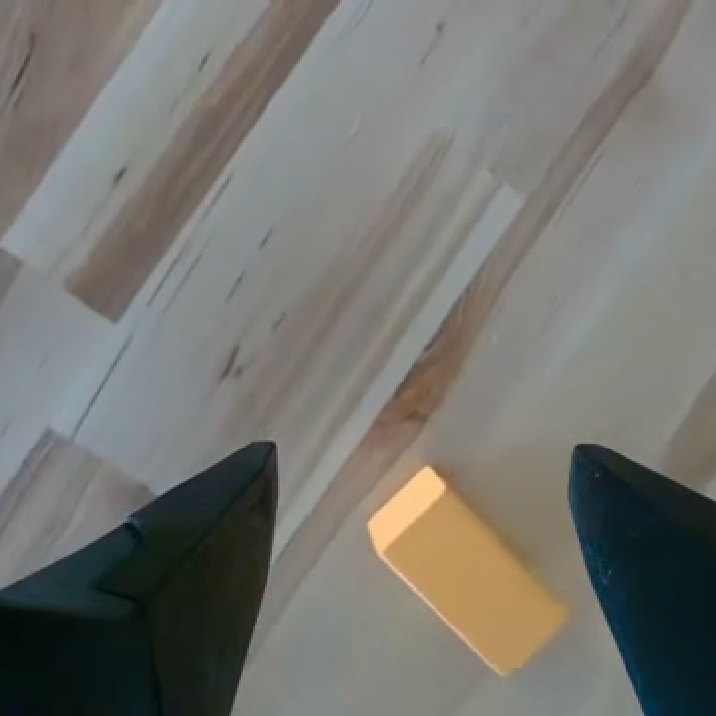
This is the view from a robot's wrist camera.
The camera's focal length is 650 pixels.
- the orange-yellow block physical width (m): 0.030
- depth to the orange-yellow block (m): 0.195
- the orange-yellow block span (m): 0.066
